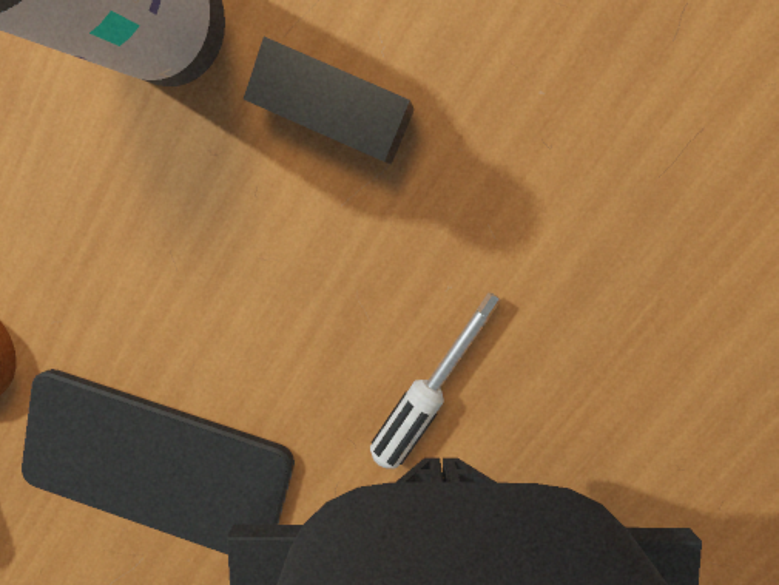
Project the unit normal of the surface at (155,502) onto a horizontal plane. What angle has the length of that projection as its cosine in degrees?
90 degrees
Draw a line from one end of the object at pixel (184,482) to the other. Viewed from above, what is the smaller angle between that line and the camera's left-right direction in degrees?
16 degrees
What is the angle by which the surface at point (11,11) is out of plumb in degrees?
1 degree
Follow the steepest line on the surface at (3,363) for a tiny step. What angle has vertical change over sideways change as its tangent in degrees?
90 degrees
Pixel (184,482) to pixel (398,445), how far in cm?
12 cm
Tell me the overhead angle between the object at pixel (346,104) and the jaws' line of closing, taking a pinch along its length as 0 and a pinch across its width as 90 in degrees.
24 degrees
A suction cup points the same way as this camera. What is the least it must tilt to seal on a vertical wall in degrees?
77 degrees
